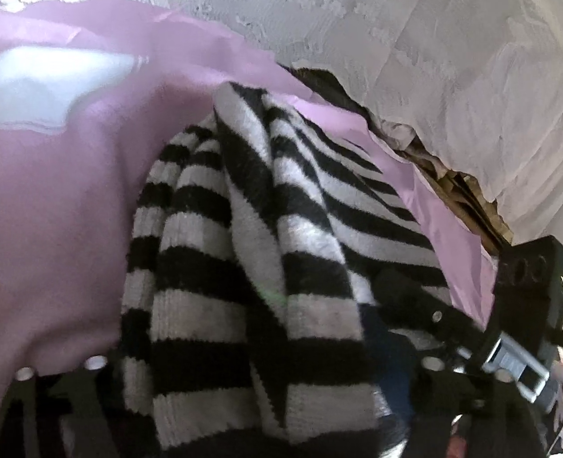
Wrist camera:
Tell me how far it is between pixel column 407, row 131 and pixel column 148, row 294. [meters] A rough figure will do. Straight-line distance, pixel column 407, row 131 to pixel column 148, row 294: 0.60 m.
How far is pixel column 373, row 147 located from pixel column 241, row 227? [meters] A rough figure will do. The actual distance between pixel column 373, row 147 and pixel column 241, row 227 is close to 0.39 m.
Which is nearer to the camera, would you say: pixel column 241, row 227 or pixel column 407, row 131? From the camera's viewpoint, the closer of pixel column 241, row 227 and pixel column 407, row 131 is pixel column 241, row 227.
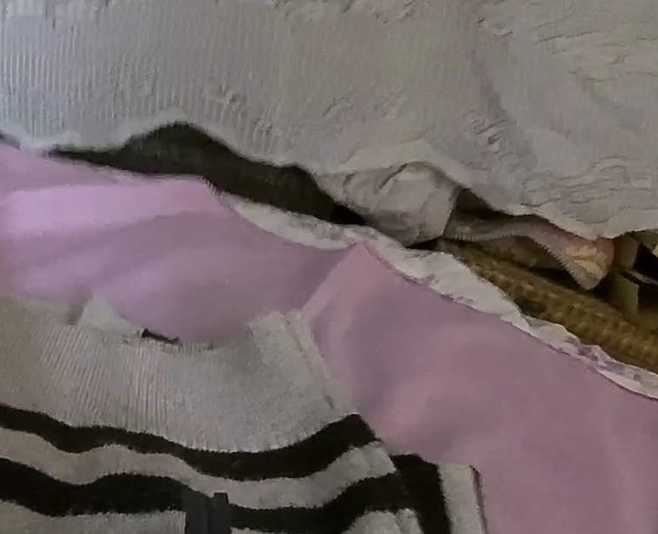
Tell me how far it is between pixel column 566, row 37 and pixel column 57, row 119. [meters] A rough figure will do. Straight-line distance, pixel column 566, row 37 to pixel column 57, row 119: 0.46 m.
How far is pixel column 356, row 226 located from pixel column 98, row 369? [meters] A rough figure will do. The actual distance between pixel column 356, row 226 and pixel column 98, row 369 is close to 0.30 m.
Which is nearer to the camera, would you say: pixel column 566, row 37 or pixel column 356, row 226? From the camera's viewpoint, the closer of pixel column 566, row 37 and pixel column 356, row 226 is pixel column 566, row 37.
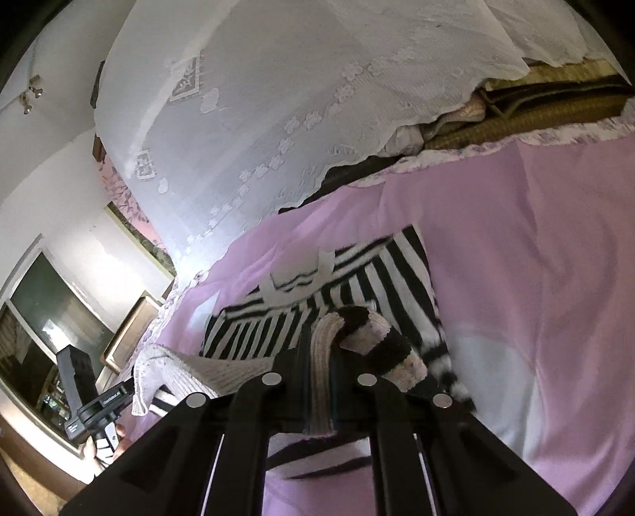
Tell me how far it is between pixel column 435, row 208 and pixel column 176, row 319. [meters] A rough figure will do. Straight-line distance, pixel column 435, row 208 to pixel column 176, row 319: 0.68 m.
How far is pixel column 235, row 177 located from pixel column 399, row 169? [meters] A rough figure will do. The actual distance between pixel column 235, row 177 and pixel column 399, row 169 is close to 0.49 m.
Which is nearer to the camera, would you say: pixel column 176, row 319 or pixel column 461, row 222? From the camera's viewpoint, the closer of pixel column 176, row 319 and pixel column 461, row 222 is pixel column 461, row 222.
